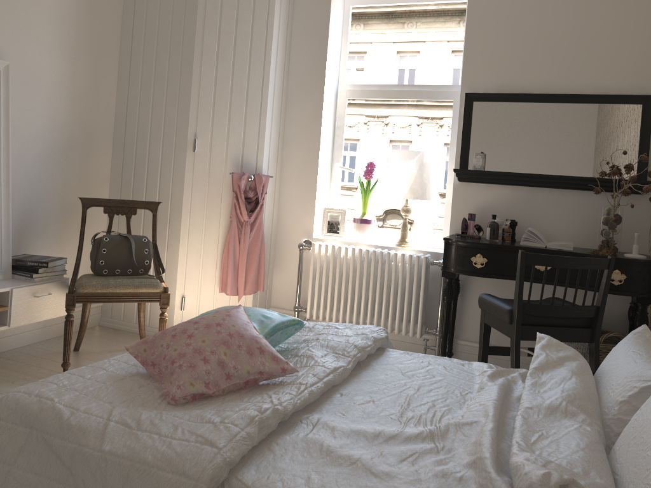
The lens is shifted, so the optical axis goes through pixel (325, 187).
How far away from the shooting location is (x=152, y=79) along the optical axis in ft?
12.2

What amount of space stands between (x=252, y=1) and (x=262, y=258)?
68.2 inches

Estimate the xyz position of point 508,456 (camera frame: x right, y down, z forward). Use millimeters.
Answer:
(421, 620, 1292)

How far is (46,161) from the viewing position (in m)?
3.34

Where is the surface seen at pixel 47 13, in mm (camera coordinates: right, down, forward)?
(-1622, -1014, 3271)

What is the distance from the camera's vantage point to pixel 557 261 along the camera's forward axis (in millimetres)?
2469

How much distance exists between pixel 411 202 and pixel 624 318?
4.89ft

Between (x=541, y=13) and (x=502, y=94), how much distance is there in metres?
0.54

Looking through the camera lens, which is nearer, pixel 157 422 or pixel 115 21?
pixel 157 422

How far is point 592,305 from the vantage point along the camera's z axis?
255 cm

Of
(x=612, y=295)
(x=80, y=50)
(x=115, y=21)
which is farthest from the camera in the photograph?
(x=115, y=21)

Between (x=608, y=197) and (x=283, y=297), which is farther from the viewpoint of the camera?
(x=283, y=297)

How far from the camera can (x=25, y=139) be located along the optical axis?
320 cm

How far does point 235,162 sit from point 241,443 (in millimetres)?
2685

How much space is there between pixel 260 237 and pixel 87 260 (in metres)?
1.15

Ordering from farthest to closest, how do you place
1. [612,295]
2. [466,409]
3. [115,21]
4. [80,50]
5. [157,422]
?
[115,21], [80,50], [612,295], [466,409], [157,422]

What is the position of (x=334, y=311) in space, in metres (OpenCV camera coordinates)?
(0.06, 0.83, 3.73)

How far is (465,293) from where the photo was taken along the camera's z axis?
3.58 meters

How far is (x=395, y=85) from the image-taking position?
4054 millimetres

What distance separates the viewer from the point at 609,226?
9.97 ft

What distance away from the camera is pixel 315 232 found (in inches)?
158

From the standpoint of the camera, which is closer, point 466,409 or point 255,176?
point 466,409

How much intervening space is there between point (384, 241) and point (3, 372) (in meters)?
2.45
